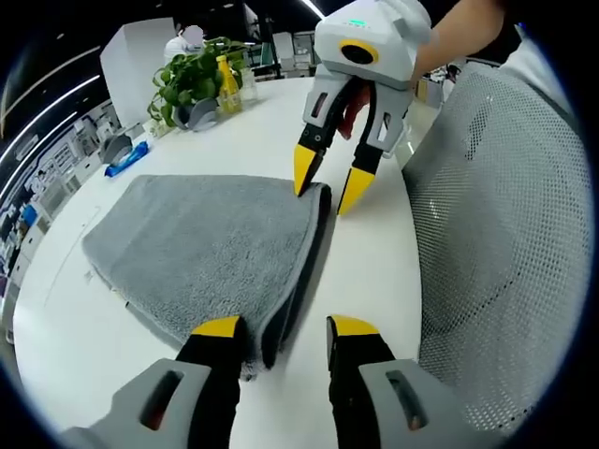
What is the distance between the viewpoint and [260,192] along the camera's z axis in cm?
20.4

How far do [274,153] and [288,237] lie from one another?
0.178 m

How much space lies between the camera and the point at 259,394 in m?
0.091

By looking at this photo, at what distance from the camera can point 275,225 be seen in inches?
6.65

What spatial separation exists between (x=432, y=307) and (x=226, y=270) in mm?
160

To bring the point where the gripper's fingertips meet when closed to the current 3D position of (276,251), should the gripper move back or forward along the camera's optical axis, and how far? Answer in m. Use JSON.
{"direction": "forward", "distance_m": 0.027}

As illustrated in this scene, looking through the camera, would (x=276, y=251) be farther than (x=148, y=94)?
No

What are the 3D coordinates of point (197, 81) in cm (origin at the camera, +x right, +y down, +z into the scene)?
(-28.8, -44.2, 42.7)

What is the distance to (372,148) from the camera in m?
0.148

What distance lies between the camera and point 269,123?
1.344 ft

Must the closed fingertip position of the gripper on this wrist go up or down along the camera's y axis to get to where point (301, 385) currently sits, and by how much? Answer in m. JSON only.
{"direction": "down", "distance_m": 0.047}

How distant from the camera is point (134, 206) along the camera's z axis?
0.767 feet

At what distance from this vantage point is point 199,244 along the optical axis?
0.163 m

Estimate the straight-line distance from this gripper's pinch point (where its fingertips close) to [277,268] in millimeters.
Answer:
27

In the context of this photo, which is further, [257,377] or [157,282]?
[157,282]

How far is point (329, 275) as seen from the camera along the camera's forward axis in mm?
146

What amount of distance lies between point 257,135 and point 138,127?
10.214 ft

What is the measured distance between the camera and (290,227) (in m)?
0.166

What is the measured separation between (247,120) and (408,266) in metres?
0.495

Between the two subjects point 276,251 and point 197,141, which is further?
point 197,141

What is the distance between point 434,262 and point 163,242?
0.824ft

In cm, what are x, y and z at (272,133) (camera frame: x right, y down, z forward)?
(-3.7, -18.3, 35.3)

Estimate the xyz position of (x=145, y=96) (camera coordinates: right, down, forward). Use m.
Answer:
(-2.146, -1.921, 1.806)

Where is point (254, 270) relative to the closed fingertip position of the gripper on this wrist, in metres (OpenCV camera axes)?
(-0.025, -0.019, 0.017)

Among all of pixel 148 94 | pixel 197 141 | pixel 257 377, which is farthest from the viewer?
pixel 148 94

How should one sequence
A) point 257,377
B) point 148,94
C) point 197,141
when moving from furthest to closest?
point 148,94 > point 197,141 > point 257,377

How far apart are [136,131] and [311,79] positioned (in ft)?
9.082
